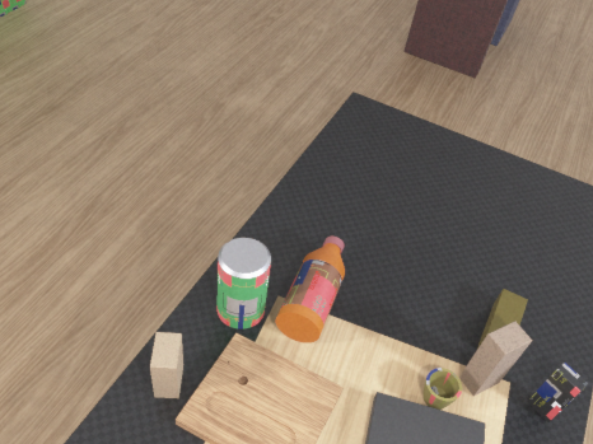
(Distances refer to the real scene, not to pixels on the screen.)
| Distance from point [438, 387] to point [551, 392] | 14cm |
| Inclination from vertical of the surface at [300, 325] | 0° |
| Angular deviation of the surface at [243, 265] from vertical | 90° |
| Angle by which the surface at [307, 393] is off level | 0° |
